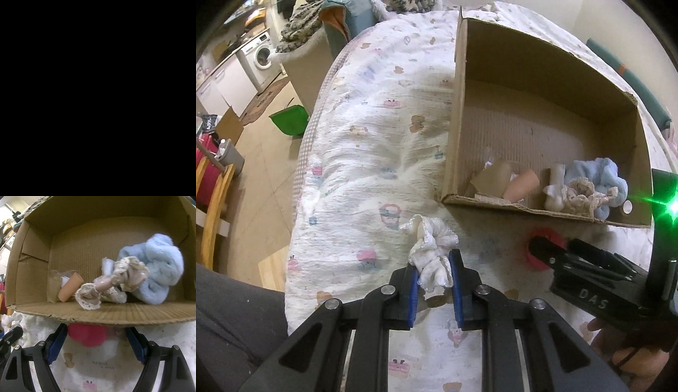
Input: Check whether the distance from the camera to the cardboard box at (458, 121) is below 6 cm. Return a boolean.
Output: false
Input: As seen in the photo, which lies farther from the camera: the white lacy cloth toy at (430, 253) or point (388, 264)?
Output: point (388, 264)
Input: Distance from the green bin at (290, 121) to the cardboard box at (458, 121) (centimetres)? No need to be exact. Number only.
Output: 108
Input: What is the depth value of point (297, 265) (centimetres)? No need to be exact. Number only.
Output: 15
